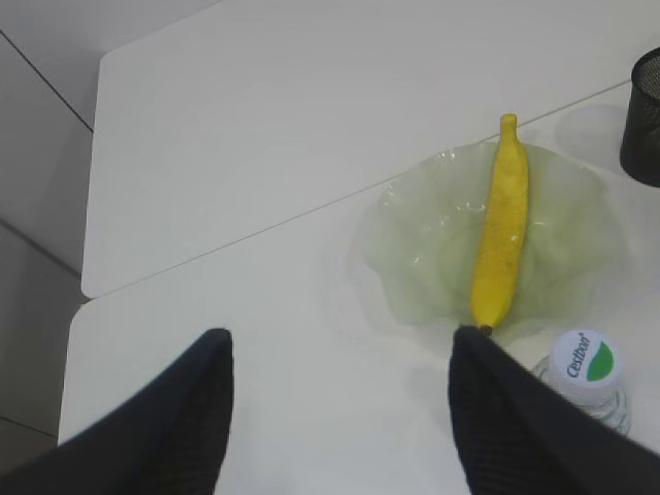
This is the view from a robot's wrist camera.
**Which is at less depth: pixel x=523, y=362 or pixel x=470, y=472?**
Pixel x=470, y=472

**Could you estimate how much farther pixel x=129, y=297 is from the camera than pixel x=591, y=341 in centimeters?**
Roughly 35.6cm

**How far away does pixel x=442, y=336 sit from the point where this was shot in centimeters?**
Roughly 46.2cm

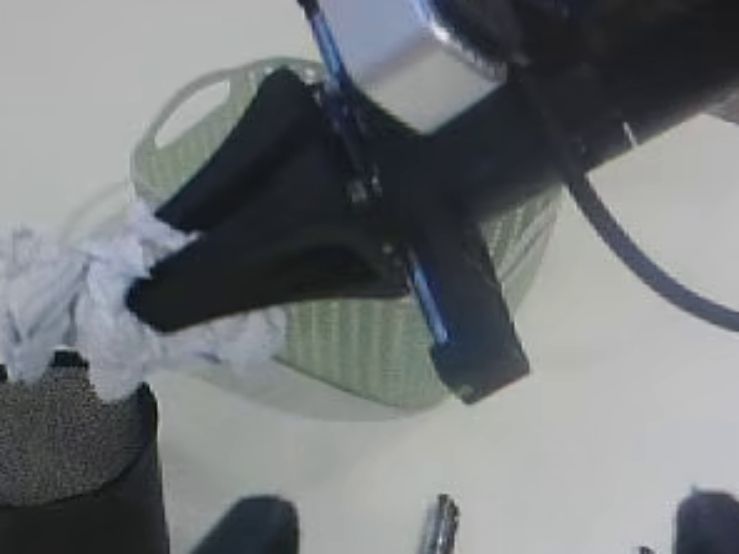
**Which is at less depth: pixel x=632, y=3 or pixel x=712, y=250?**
Pixel x=632, y=3

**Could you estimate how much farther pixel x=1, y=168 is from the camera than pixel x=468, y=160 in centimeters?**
Roughly 43.4cm

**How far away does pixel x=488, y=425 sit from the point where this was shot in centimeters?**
Roughly 64.0cm

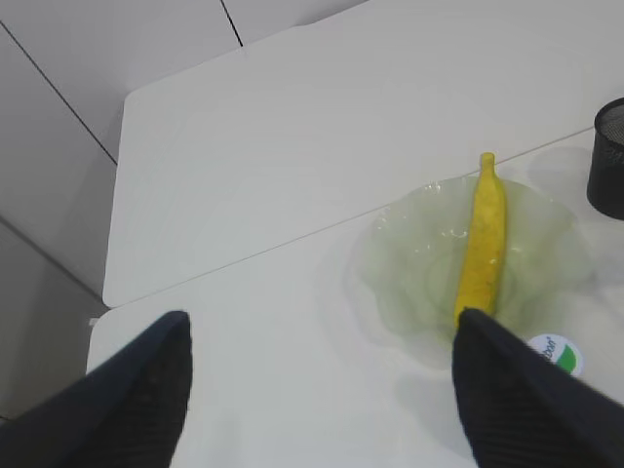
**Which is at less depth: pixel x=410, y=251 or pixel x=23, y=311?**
Pixel x=410, y=251

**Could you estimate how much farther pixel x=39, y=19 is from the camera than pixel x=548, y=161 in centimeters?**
Roughly 31.4cm

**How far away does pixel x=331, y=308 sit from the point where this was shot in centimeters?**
Roughly 55.9cm

